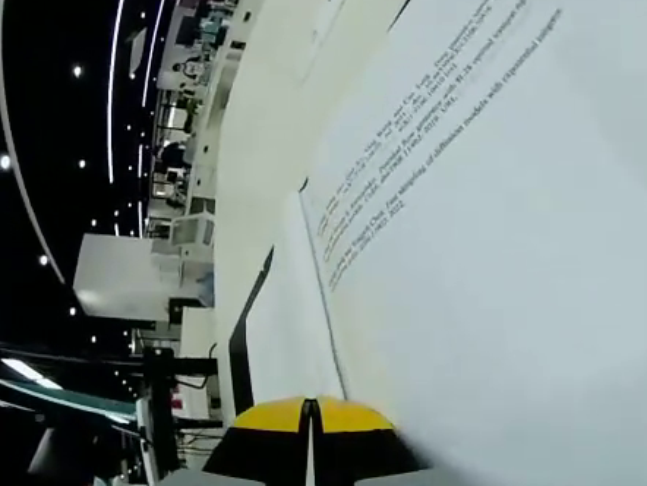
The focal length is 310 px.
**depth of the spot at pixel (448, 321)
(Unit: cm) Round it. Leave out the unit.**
9

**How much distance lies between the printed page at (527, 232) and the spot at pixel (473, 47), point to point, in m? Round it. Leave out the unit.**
0.07

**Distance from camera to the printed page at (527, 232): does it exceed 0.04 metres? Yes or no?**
yes

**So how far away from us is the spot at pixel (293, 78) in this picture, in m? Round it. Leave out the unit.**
0.29

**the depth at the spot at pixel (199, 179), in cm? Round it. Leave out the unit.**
251

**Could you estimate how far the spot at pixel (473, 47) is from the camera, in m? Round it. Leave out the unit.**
0.08

